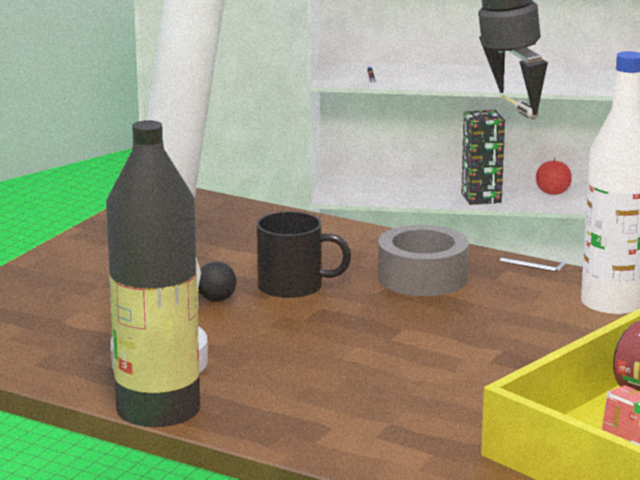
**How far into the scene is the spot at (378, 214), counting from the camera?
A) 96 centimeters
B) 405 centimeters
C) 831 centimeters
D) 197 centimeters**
B

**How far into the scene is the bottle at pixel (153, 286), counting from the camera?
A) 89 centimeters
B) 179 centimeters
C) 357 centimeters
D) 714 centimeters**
B

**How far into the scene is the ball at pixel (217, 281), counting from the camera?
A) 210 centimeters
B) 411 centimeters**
A

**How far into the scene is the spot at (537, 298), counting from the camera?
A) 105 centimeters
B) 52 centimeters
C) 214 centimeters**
C

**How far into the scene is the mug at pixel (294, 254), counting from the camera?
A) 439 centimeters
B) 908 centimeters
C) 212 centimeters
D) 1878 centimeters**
C

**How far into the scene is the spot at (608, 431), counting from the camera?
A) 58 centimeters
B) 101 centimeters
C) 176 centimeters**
C

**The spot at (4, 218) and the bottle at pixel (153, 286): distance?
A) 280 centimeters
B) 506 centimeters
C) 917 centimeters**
A

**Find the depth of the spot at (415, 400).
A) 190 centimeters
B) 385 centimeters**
A

